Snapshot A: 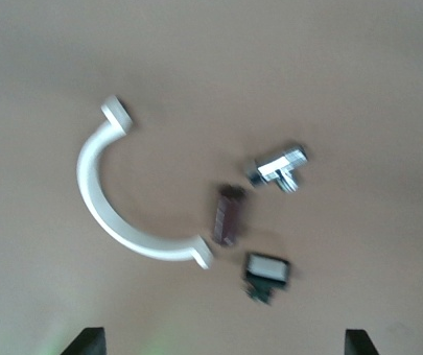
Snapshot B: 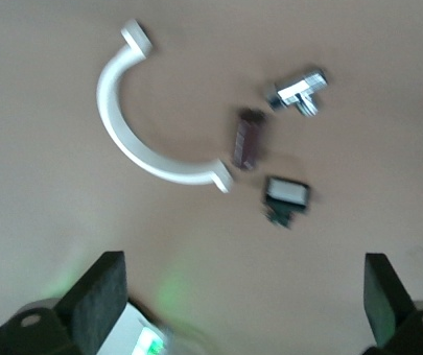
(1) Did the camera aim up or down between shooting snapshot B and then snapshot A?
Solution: Up
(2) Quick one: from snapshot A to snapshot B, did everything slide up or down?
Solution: Up
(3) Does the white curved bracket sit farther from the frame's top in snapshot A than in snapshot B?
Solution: Yes
